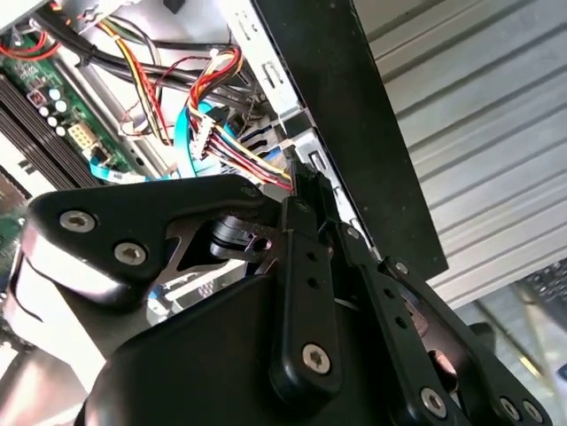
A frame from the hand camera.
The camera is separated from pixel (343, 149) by 0.17m.
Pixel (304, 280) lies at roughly 0.08m from the camera.
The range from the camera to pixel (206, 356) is 0.06m.
